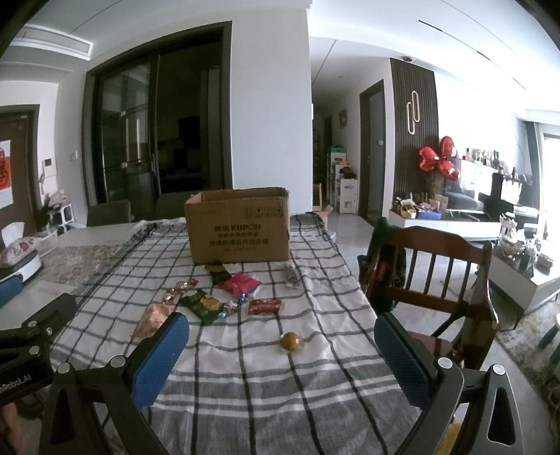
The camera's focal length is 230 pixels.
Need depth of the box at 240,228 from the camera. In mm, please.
about 481mm

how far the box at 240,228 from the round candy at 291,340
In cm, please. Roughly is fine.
about 28cm

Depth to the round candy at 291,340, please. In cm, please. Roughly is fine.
about 27cm

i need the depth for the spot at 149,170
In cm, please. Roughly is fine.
about 169cm

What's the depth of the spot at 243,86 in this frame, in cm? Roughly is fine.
about 142cm

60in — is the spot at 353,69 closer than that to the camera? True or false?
false

